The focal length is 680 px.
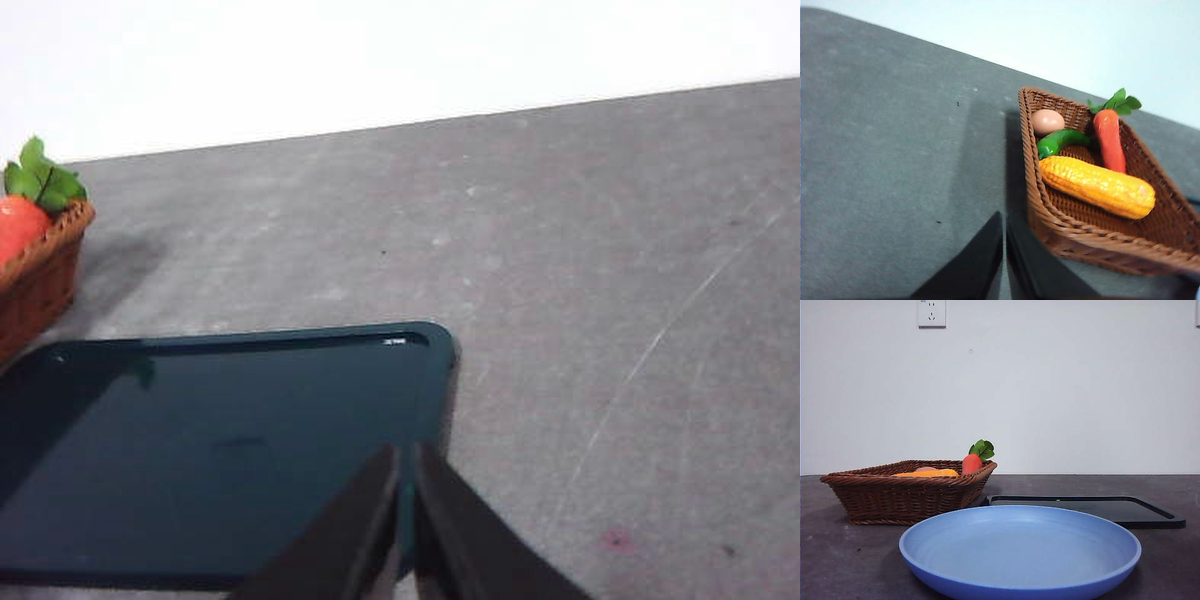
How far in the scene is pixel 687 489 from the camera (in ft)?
0.861

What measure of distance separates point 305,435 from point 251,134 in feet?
1.619

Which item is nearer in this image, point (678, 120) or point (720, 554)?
point (720, 554)

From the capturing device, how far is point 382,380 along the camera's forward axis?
347mm

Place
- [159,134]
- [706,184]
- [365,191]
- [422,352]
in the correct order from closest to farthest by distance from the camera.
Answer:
[422,352]
[706,184]
[365,191]
[159,134]

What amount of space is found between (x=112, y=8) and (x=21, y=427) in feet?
1.608

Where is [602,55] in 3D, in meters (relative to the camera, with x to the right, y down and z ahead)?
(0.189, -0.229, 0.642)

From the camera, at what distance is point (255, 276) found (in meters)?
0.477

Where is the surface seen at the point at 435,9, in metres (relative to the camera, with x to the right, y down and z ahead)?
(0.033, -0.272, 0.644)

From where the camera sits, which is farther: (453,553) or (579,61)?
(579,61)

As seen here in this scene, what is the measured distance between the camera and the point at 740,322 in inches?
13.48

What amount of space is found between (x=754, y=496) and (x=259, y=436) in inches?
8.30

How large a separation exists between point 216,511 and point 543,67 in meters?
0.525

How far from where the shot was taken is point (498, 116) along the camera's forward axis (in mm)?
684

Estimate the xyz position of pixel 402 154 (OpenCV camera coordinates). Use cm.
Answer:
(0.3, -13.5, 63.7)

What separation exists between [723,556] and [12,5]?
2.592 ft

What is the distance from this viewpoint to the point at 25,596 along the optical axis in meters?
0.275

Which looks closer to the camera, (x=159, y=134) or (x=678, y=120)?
(x=678, y=120)

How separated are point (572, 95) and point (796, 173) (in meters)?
0.251

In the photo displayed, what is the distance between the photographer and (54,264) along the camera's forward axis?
443mm

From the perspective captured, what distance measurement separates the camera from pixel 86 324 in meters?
0.457

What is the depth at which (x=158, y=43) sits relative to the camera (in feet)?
2.303

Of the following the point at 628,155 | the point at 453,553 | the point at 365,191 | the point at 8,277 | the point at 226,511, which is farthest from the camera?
the point at 365,191
